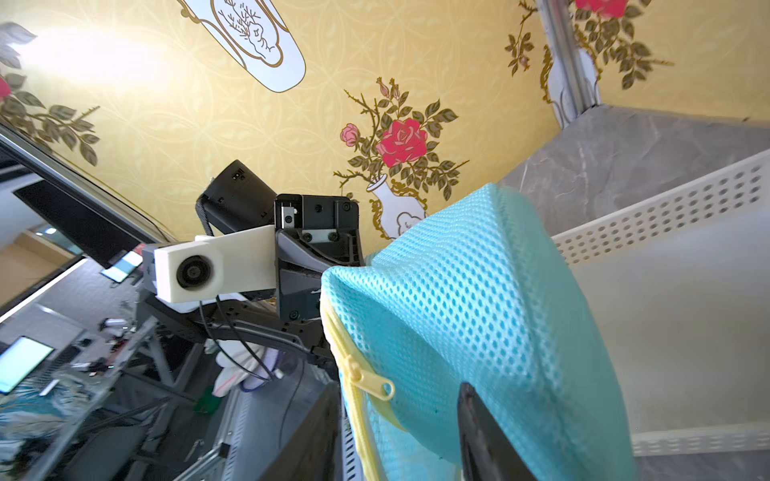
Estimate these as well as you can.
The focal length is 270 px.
**In the left-right direction, how far is the bag @ (479,300) from the fingers? Tell me briefly.**
1.2 inches to the right, more or less.

**Robot, how far forward along the tool axis is the bag @ (479,300) from your fingertips? Tell me briefly.**
Something like 0.8 inches.

